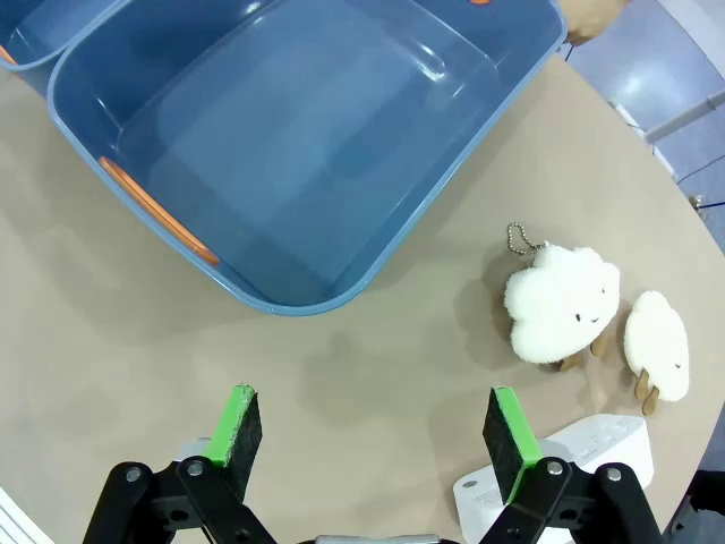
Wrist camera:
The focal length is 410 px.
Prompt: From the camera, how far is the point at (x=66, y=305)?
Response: Roughly 22.0 cm from the viewpoint.

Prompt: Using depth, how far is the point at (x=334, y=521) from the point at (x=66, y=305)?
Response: Just about 22.4 cm.

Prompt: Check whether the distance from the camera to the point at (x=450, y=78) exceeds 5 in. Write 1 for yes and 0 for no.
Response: 1

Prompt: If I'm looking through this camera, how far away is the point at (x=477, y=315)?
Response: It's about 26.5 cm away.

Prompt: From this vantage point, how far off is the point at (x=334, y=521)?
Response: Maybe 23.1 cm.

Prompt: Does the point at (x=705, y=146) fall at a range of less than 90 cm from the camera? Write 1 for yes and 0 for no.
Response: 0

